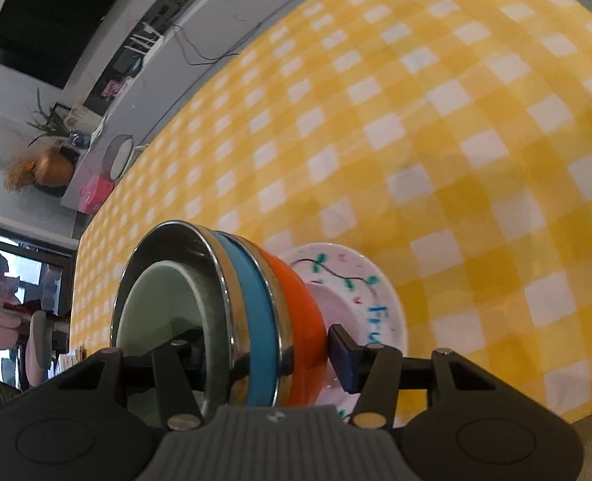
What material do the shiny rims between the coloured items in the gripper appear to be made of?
Shiny metal
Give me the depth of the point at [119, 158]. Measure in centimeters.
about 151.0 cm
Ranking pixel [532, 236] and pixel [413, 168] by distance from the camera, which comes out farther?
pixel [413, 168]
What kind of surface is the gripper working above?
It is working above a surface covered with a yellow and white checked cloth.
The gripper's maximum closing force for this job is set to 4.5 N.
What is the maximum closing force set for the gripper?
4.5 N
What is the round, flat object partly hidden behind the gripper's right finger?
It is a white plate with a colourful decorative pattern.
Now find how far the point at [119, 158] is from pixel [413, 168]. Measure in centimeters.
about 171.3 cm
